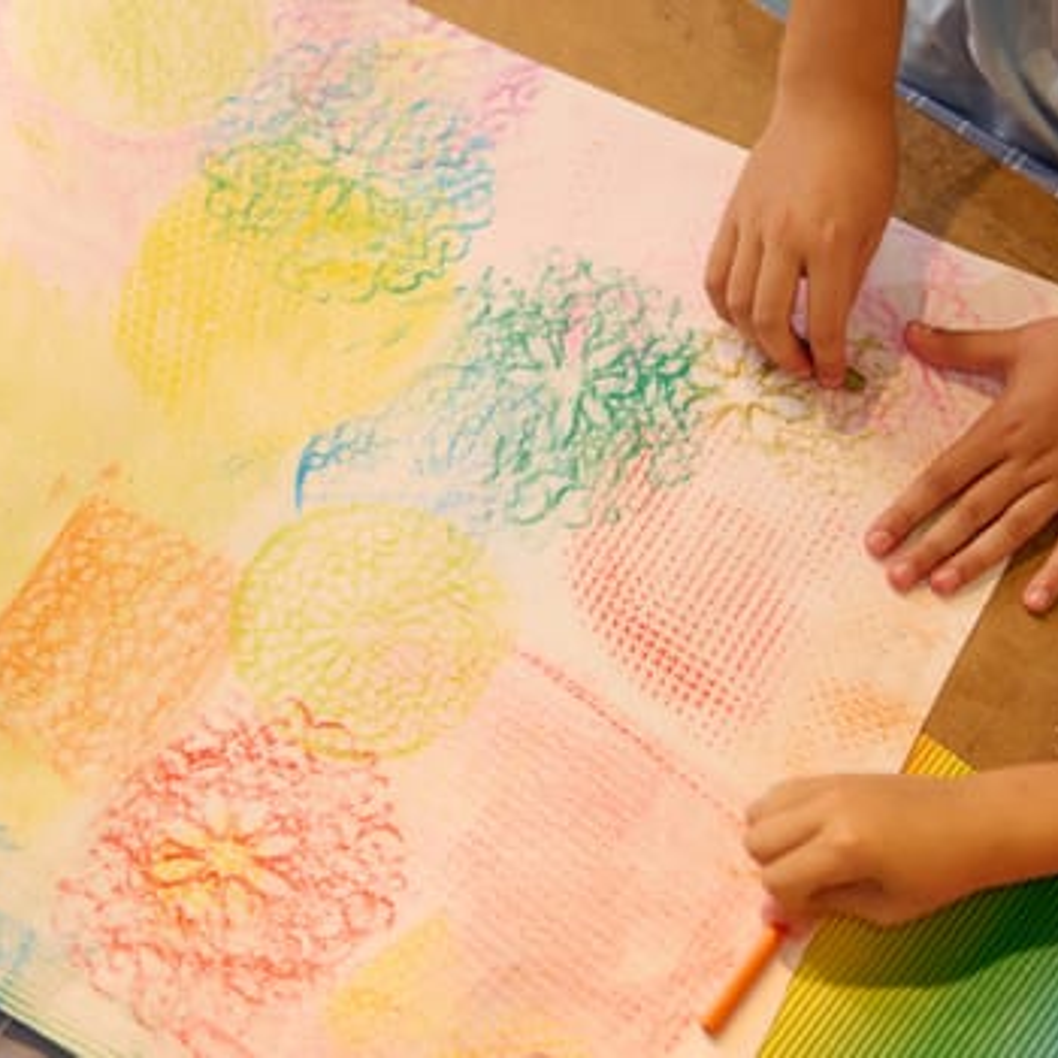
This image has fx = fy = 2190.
viewer distance to the orange crayon at [742, 980]: 88 centimetres
